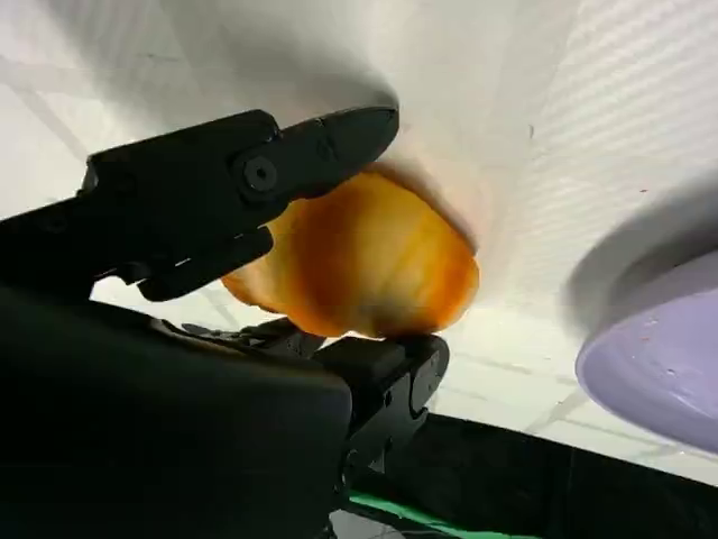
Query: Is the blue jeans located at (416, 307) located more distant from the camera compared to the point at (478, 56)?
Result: Not in the image.
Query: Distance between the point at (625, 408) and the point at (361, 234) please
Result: ~6.3 inches.
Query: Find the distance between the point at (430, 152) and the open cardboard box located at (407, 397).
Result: Not in the image.
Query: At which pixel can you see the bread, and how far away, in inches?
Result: (359, 265), 5.1 inches
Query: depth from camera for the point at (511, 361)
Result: ~10.1 inches.
